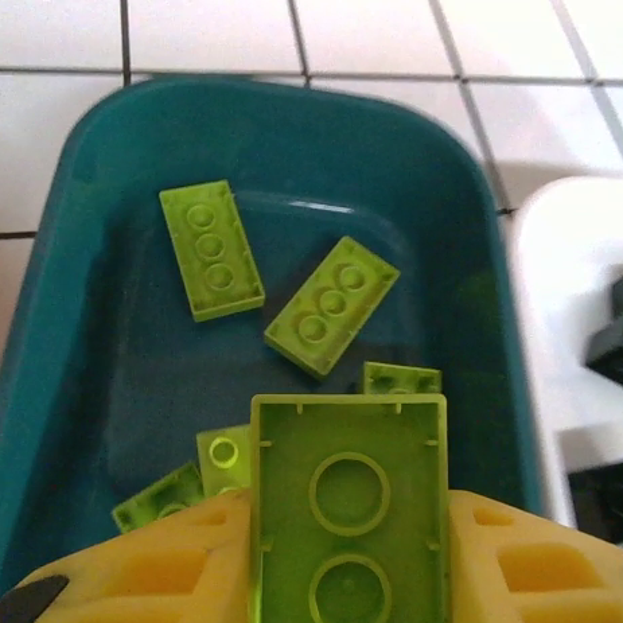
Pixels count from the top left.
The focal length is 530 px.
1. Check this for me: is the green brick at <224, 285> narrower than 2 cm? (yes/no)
no
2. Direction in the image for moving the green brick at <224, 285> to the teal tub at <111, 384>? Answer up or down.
down
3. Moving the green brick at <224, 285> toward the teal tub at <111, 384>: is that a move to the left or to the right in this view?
left
